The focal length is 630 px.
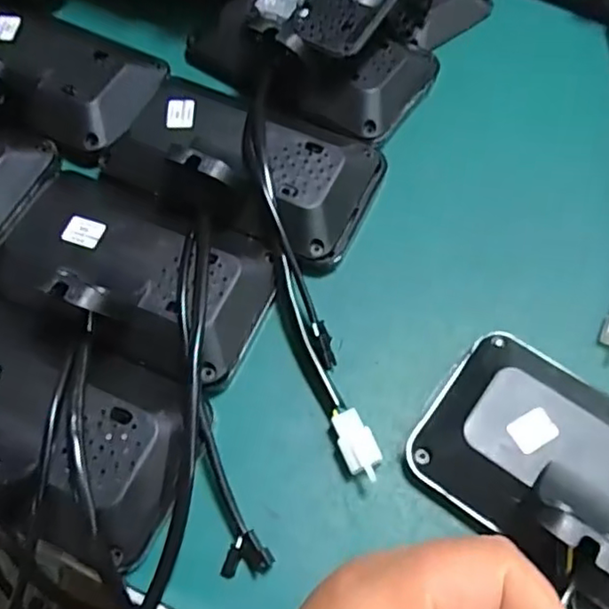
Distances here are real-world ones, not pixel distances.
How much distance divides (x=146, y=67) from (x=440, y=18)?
21.0 centimetres

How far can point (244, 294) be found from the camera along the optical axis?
0.340 metres

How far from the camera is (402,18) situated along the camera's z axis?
16.67 inches

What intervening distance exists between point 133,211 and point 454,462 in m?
0.226

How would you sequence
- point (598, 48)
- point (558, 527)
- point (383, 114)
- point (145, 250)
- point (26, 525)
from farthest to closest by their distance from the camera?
point (598, 48)
point (383, 114)
point (145, 250)
point (26, 525)
point (558, 527)

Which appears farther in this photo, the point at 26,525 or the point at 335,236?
the point at 335,236

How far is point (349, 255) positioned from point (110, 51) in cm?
21.1

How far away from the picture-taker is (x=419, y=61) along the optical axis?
0.414 metres

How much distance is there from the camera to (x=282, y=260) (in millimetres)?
351

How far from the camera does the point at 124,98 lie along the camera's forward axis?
40.4cm

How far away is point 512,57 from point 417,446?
315mm

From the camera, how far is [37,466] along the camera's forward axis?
0.288 m

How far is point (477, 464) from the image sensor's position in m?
0.300

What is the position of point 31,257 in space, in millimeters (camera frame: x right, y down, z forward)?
(-150, -26, 348)

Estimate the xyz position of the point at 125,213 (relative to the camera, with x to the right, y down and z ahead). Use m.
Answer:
(-0.104, -0.053, 0.370)

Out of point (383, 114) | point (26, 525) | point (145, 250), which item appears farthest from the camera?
point (383, 114)

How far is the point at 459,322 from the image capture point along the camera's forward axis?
363mm

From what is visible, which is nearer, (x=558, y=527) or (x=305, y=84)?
(x=558, y=527)

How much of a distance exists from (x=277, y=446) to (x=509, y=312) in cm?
15.4

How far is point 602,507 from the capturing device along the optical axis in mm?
283

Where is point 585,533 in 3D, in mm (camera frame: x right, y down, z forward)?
(112, 91, 253)

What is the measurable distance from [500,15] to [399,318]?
27.0cm

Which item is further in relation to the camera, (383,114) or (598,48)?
(598,48)
